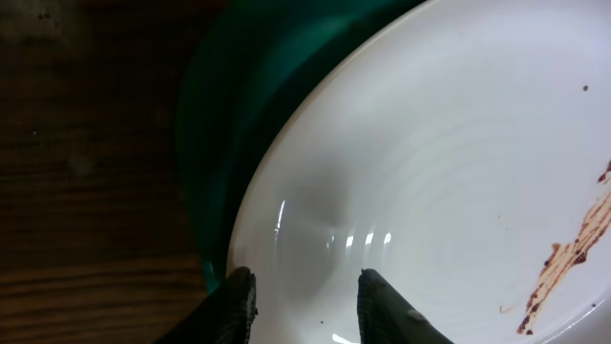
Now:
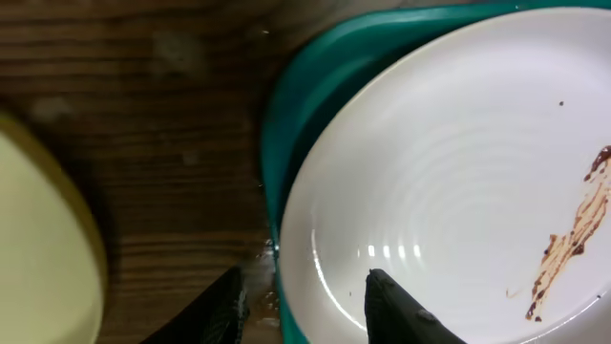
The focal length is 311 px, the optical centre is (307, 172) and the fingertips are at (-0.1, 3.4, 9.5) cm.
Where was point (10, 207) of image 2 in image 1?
out of view
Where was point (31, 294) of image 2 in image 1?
out of view
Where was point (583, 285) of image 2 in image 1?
[581, 294]
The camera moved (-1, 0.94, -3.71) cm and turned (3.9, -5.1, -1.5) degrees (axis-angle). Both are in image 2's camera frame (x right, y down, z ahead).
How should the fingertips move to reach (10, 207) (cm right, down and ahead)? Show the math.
In image 1: out of view, so can't triangulate
Depth ≈ 14.0 cm
Right of the camera = (x - centre x) * depth / focal length = (10 - 307) * 14.0 / 311 = -13.4 cm
Down from the camera = (y - centre y) * depth / focal length = (207 - 172) * 14.0 / 311 = 1.6 cm
Offset = (right, down, depth) - fingertips = (-13.4, 1.6, 14.0) - (-0.1, 3.4, 9.5) = (-13.3, -1.8, 4.5) cm
Between the fingers? no
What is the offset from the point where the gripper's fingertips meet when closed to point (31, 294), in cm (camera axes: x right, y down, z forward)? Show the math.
In image 1: out of view, so can't triangulate
Depth ≈ 15.8 cm
Right of the camera ≈ -14.2 cm
Down from the camera ≈ 6.3 cm
Offset = (right, down, depth) - fingertips = (-14.2, 6.3, 15.8) - (-0.1, 3.4, 9.5) = (-14.1, 2.9, 6.3) cm
Between the fingers? no
